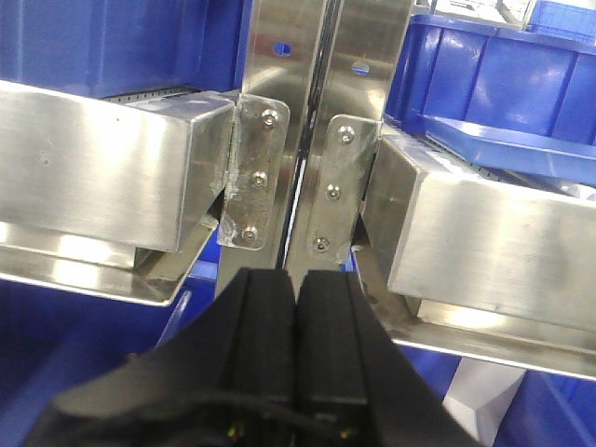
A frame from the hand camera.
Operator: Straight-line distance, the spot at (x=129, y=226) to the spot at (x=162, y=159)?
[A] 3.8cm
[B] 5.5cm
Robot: A
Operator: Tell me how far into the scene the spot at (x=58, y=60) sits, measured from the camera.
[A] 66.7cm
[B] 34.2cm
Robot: B
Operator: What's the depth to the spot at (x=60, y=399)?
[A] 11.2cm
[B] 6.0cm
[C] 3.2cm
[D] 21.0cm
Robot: B
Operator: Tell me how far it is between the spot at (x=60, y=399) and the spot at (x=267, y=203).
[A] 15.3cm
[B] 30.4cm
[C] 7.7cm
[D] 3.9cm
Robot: B
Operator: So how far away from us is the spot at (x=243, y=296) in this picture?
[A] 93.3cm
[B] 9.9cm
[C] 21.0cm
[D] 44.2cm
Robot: B
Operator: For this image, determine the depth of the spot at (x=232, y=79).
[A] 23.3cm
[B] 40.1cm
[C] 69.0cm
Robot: C
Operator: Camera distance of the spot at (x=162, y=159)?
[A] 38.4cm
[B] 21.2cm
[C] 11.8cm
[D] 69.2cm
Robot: B
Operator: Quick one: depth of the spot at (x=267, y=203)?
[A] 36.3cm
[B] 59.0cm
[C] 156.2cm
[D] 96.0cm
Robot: A
